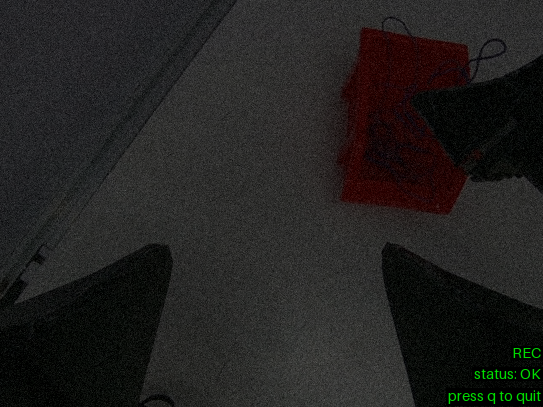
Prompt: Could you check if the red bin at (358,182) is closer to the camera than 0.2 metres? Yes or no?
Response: No.

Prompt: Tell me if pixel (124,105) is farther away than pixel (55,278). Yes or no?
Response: Yes.

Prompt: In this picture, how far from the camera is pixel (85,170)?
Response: ~0.416 metres.

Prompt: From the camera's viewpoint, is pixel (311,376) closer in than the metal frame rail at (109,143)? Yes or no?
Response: Yes.

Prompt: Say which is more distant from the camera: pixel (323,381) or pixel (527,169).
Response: Pixel (323,381).

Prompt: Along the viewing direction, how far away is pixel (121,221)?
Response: ~0.393 metres.

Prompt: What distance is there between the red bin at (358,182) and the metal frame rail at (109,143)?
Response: ~0.283 metres.

